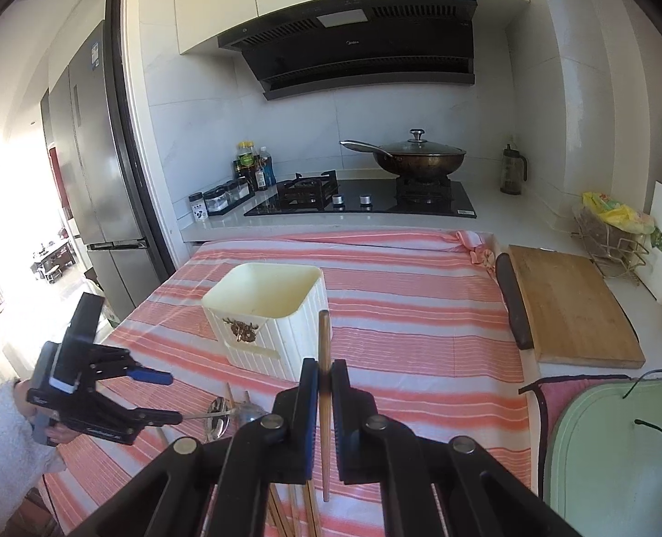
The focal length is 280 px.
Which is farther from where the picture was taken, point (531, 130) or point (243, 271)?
point (531, 130)

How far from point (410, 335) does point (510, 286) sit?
0.698 ft

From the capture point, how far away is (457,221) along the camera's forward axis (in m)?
0.695

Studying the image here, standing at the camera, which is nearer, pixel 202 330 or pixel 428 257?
pixel 202 330

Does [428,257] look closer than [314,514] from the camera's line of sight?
No

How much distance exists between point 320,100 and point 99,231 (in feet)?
4.191

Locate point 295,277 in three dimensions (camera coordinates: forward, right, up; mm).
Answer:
(438, -55, -13)

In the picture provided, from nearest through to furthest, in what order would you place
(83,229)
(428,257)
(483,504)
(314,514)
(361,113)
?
(483,504) < (314,514) < (428,257) < (361,113) < (83,229)

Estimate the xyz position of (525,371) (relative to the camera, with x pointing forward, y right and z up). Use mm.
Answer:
(307, 275, -137)

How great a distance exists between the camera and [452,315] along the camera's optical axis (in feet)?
1.513

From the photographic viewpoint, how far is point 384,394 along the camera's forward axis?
0.347m

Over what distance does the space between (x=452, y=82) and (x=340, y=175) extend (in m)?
0.661

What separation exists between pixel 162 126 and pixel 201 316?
29.55 inches

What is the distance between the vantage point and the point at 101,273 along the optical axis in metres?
1.334

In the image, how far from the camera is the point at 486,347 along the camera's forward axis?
37.7 centimetres

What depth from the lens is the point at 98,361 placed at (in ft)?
0.734

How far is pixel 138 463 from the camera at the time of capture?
0.257 meters

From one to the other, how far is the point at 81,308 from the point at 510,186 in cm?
124.8

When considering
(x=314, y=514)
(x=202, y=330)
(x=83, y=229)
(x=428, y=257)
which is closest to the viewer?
(x=314, y=514)

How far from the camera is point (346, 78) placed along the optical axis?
3.102 ft

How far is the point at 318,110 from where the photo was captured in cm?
113.5

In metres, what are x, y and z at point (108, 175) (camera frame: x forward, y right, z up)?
(0.862, -0.924, 0.419)

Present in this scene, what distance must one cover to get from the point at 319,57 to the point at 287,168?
0.585 meters
